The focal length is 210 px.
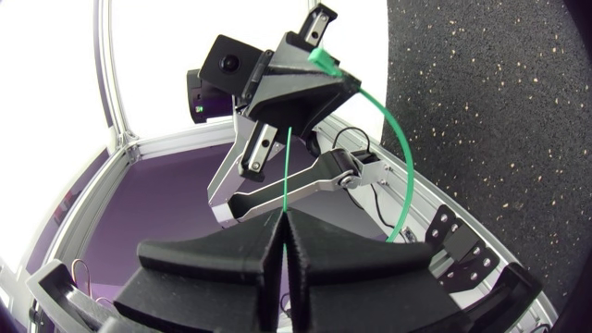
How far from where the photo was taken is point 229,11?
559 millimetres

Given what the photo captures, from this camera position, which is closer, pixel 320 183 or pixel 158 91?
pixel 320 183

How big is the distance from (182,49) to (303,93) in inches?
26.32

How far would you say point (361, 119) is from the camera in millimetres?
551

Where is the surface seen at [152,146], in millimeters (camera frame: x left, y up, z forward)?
(483, 34, 642)

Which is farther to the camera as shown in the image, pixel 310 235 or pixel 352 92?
pixel 352 92

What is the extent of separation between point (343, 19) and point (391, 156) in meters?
0.410

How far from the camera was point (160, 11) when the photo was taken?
1.573ft

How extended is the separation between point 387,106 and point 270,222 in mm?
437

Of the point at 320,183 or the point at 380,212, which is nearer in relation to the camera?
the point at 320,183

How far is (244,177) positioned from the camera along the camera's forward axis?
0.562ft

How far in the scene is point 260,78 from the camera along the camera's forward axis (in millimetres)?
159

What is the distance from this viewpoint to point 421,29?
266 millimetres

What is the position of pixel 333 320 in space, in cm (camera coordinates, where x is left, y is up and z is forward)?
(-0.8, -3.0, 2.9)

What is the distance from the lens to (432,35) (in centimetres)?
24.9

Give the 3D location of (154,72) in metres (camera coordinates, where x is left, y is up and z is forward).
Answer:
(0.452, 0.283, 0.569)

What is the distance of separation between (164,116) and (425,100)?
0.765 m

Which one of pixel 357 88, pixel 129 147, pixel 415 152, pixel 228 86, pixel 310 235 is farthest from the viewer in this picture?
pixel 129 147

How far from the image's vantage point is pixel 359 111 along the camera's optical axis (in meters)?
0.552

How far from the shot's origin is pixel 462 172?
0.257m

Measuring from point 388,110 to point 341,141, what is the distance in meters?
0.217

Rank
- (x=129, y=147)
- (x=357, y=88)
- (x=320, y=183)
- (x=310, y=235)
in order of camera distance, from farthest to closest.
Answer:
(x=129, y=147), (x=320, y=183), (x=357, y=88), (x=310, y=235)

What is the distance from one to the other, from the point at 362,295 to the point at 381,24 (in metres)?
0.504
